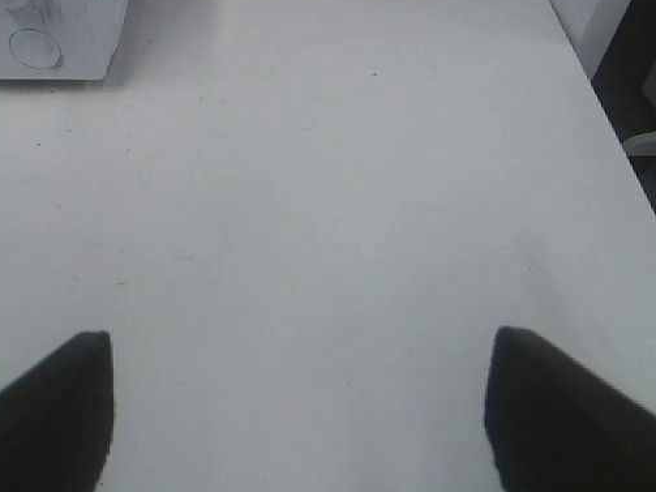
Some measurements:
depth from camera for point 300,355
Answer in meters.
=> 0.383
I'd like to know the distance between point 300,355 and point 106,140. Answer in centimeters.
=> 22.9
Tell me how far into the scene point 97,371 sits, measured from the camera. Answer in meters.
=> 0.108
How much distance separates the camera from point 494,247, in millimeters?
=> 441
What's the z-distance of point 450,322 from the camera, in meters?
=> 0.403
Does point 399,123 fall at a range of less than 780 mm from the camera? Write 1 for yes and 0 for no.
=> 1
